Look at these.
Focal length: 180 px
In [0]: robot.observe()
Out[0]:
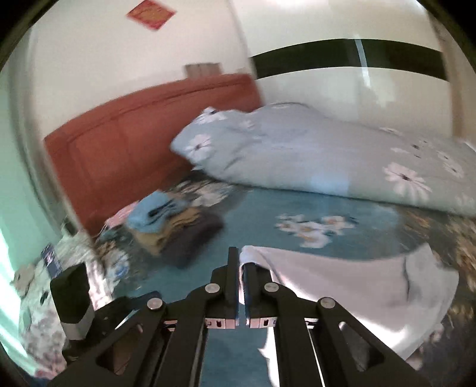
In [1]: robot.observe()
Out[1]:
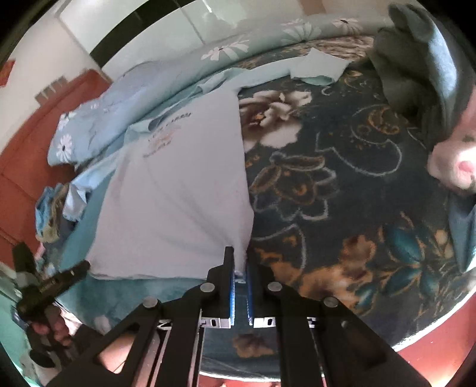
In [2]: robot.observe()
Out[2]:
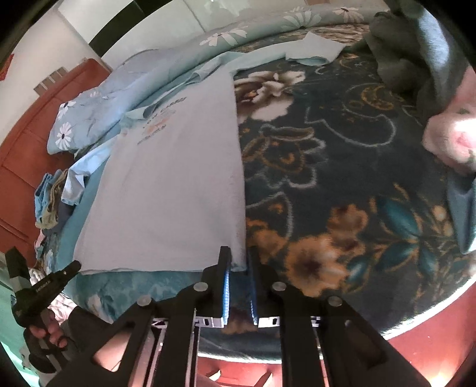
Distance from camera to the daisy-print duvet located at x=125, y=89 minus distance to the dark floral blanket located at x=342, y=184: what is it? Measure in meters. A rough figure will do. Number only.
0.60
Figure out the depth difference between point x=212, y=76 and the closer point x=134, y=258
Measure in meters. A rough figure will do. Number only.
0.15
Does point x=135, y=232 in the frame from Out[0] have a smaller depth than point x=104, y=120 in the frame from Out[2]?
yes
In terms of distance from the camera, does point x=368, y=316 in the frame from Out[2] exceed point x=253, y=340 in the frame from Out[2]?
no
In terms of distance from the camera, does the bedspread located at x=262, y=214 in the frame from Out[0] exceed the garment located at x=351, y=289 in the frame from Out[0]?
yes
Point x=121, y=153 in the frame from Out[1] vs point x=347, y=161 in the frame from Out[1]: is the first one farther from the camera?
yes
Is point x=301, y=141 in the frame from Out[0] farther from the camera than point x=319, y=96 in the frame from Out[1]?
yes
